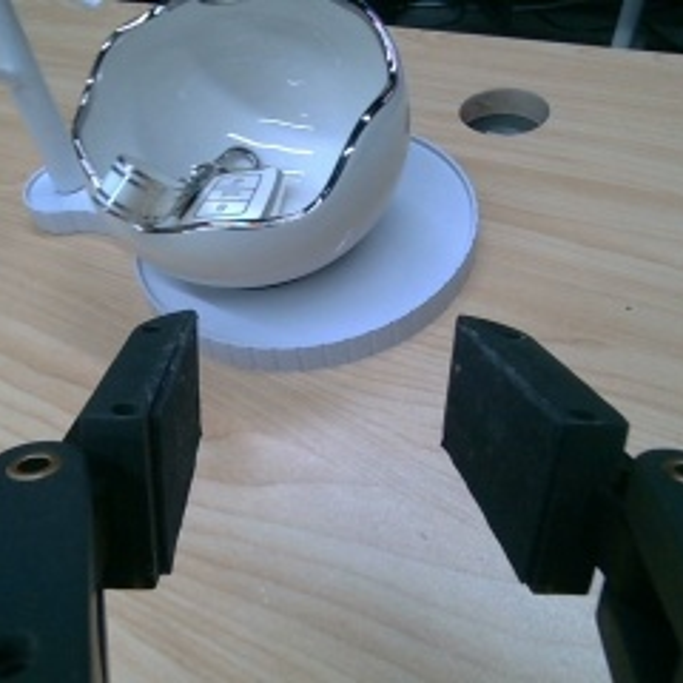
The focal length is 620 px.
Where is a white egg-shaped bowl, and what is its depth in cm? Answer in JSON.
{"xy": [268, 78], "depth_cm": 29.0}
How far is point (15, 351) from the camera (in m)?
0.298
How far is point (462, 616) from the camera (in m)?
0.192
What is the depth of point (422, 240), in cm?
28.1
